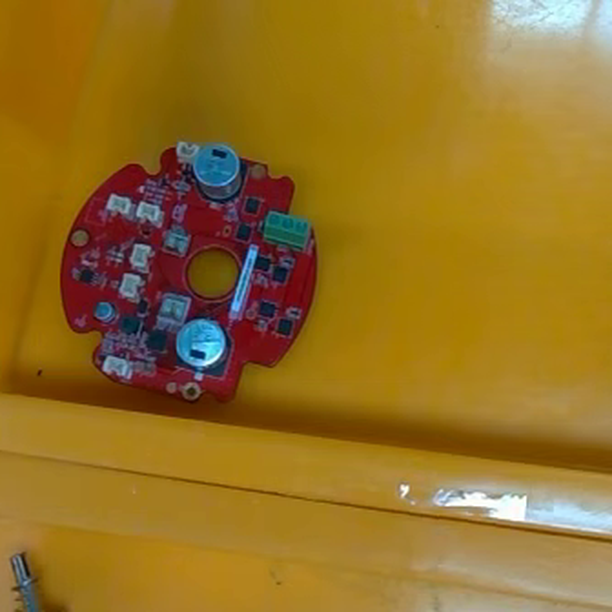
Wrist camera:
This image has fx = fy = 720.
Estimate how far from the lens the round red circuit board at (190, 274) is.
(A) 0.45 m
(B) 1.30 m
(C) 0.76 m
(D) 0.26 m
D
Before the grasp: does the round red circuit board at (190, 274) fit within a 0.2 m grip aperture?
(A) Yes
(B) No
A
